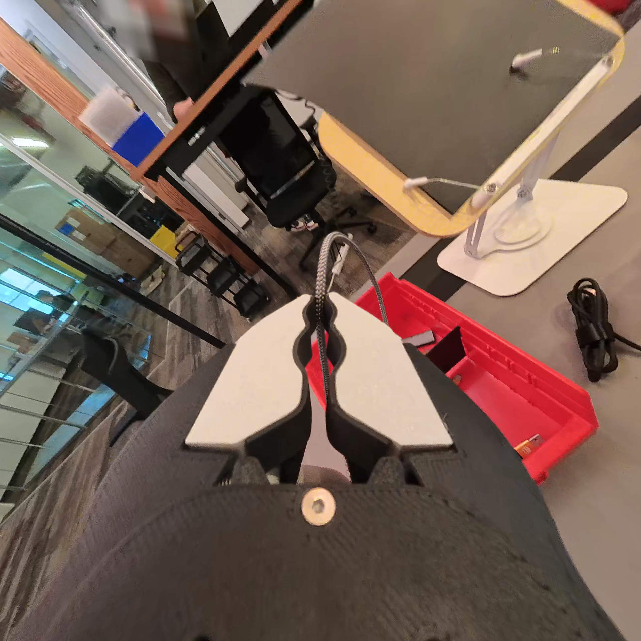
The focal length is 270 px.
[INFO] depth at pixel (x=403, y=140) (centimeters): 33.0
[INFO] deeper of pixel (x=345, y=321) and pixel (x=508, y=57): pixel (x=508, y=57)
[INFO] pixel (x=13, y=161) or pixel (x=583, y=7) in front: pixel (x=583, y=7)
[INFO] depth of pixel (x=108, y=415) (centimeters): 304.6
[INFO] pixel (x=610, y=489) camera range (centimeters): 25.3
